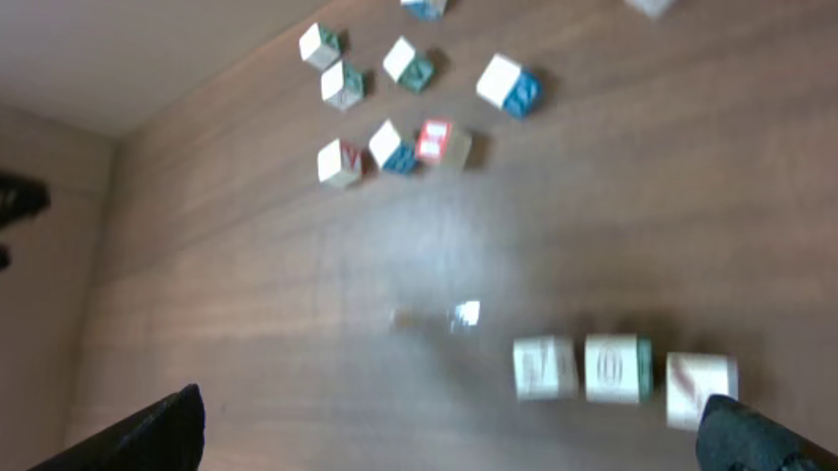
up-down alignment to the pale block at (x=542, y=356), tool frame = down 12.8 cm
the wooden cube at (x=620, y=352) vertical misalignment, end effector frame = down 10.8 cm
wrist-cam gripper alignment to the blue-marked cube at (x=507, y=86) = right 3.9 cm, then up 1.1 cm
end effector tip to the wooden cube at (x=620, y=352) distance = 21.3 cm
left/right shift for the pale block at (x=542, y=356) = right 5.4 cm
